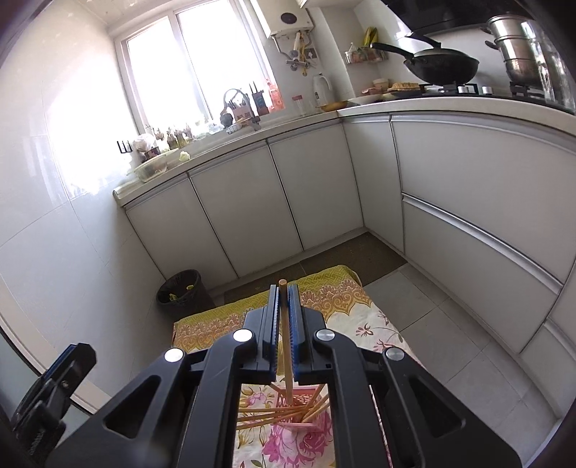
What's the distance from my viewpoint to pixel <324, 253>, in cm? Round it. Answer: I'd say 133 centimeters.
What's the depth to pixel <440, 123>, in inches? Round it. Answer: Roughly 18 inches from the viewpoint.
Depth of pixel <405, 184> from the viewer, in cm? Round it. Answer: It's 76 centimeters away.
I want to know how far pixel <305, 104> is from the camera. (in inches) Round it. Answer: It's roughly 54 inches from the lens.
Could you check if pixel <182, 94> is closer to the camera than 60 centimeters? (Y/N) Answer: N
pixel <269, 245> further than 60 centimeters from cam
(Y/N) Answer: Y
